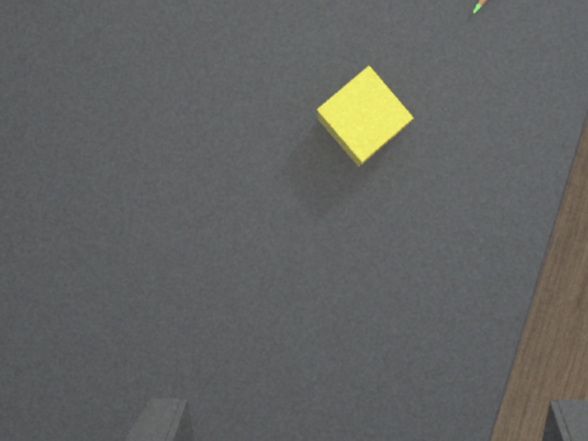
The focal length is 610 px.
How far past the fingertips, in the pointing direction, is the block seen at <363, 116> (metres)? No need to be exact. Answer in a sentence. The forward offset of the block seen at <363, 116> from the gripper's fingertips along the tool axis is 0.13 m.
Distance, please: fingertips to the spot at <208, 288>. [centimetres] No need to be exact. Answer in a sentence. From the end effector fingertips to the spot at <208, 288> it is 14 cm.
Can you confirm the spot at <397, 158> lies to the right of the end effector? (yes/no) Yes.
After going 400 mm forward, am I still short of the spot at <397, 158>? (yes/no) No.
